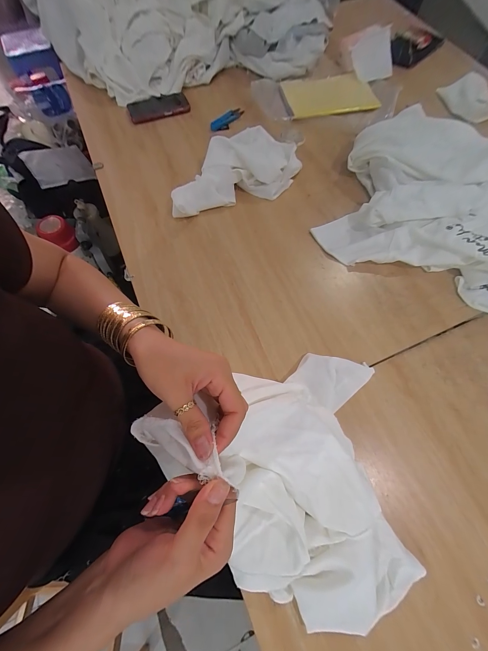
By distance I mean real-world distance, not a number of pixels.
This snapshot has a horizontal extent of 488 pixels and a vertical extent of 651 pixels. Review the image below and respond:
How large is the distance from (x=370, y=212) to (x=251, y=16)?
78.6 cm

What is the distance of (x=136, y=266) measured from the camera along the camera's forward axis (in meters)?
0.509

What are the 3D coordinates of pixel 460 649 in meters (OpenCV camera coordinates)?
(0.267, 0.400, 0.271)

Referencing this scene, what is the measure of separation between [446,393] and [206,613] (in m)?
1.161

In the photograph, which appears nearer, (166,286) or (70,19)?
(166,286)

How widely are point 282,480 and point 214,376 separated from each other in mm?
187

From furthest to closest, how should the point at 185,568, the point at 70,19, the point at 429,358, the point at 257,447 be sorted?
1. the point at 70,19
2. the point at 429,358
3. the point at 257,447
4. the point at 185,568

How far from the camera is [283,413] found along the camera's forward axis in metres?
0.287

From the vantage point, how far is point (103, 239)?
34.06 inches

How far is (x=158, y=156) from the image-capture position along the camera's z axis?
66.0 centimetres

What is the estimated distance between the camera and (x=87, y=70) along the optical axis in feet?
2.415

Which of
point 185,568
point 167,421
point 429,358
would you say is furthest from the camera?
point 429,358

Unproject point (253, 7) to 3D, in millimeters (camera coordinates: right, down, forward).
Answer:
(28, -921, 751)

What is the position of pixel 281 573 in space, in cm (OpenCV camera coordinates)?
(4.2, 27.8, 25.3)

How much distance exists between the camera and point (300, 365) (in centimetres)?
40.6

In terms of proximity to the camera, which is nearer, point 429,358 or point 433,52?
point 429,358

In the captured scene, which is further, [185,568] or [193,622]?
[193,622]

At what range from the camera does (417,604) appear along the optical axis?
28.7 cm

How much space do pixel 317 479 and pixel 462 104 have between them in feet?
3.290

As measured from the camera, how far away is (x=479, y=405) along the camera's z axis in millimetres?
385

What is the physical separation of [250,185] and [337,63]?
52.6 cm

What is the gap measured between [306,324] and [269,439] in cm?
23.5

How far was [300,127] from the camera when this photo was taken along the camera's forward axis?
0.664 metres
